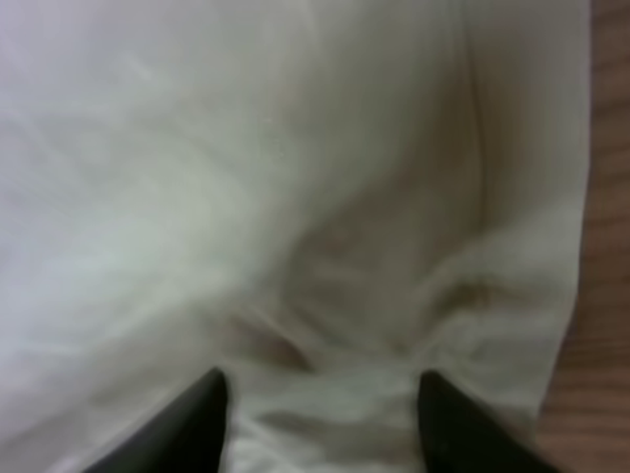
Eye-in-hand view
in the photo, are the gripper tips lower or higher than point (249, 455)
Higher.
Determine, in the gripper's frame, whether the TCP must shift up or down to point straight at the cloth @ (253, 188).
Up.
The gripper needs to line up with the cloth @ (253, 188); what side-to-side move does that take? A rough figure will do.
Left by 2 centimetres.
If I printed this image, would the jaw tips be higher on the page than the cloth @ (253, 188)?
No.
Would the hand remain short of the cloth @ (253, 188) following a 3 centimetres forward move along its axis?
Yes.
